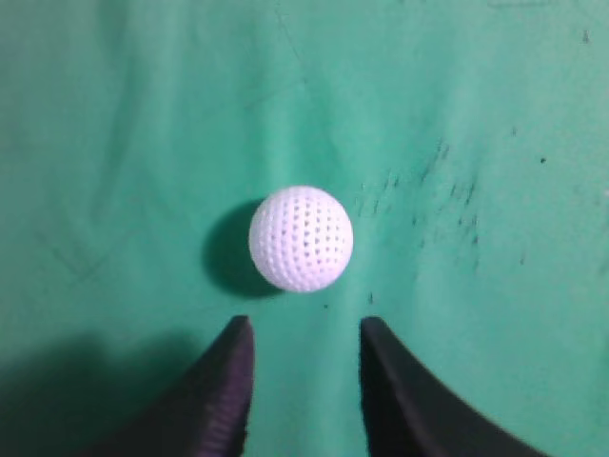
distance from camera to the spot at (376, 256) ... 20.5 cm
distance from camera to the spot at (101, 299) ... 20.2 cm
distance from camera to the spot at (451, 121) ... 20.5 cm
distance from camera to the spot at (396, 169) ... 20.5 cm
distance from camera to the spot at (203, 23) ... 20.3 cm
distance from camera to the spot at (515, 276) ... 20.7 cm
